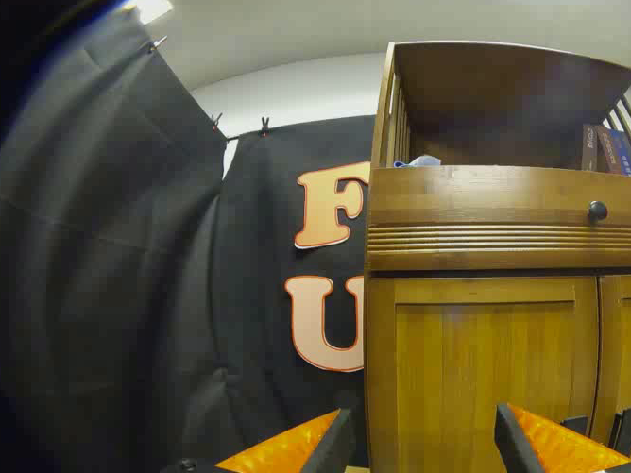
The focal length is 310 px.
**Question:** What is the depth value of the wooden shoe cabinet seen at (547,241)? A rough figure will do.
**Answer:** approximately 26 centimeters

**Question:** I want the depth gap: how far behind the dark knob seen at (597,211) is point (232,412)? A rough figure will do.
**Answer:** approximately 56 centimeters

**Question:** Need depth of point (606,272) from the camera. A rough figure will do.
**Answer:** approximately 23 centimeters

